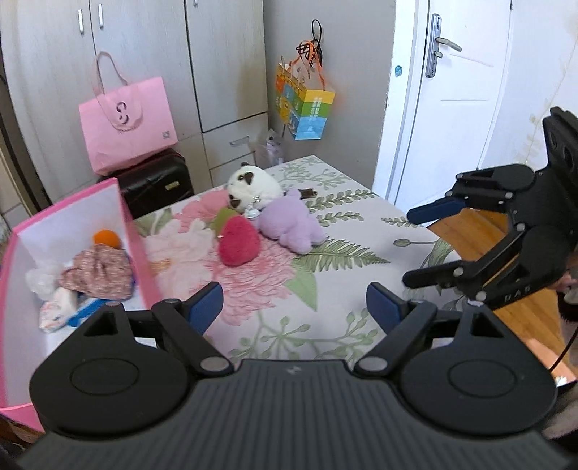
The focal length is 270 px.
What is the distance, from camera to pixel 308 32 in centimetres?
79.1

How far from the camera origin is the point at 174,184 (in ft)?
2.757

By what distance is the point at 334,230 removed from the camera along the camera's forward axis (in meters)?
0.406

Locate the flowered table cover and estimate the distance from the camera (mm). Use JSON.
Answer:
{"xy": [325, 315], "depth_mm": 300}

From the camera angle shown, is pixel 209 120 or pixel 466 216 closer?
pixel 209 120

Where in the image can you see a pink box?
(22,275)

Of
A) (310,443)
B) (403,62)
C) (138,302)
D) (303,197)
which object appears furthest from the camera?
(403,62)

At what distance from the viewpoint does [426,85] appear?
702 millimetres

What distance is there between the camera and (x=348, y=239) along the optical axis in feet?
1.285

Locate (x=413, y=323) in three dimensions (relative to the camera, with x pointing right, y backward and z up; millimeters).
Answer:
(41, -81, -34)

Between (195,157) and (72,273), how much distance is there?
0.913 metres

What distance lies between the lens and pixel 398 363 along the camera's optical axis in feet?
0.198

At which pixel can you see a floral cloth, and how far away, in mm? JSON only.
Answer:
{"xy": [98, 273], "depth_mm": 262}

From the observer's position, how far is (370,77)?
0.681m

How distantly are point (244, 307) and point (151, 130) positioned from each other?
73.5cm

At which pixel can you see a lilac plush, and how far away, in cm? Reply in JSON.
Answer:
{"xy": [289, 226], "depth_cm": 37.0}

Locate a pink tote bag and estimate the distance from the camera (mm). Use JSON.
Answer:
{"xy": [126, 127], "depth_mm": 719}

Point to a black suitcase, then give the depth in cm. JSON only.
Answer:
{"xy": [155, 184], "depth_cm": 79.8}

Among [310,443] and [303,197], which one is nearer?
[310,443]

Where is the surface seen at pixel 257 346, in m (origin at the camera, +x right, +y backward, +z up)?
(-0.037, -0.269, -0.132)

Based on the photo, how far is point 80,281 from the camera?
0.844 ft

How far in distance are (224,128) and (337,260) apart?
955 mm

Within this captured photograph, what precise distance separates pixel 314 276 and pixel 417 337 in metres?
0.270
